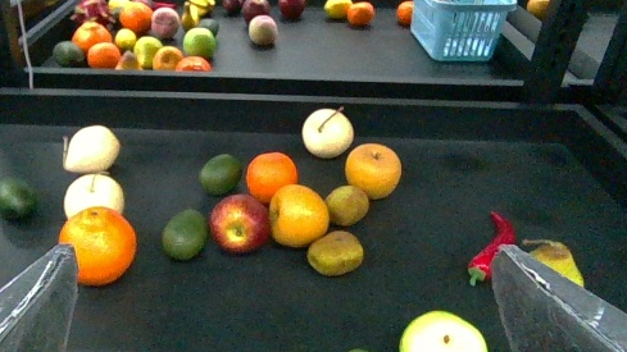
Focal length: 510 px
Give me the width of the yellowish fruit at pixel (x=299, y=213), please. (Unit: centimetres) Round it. 8
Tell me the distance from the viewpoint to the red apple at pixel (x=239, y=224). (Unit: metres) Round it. 0.69
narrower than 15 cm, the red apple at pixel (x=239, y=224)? yep
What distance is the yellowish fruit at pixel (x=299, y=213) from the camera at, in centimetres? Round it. 69
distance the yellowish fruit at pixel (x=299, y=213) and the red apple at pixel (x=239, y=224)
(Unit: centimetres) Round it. 8
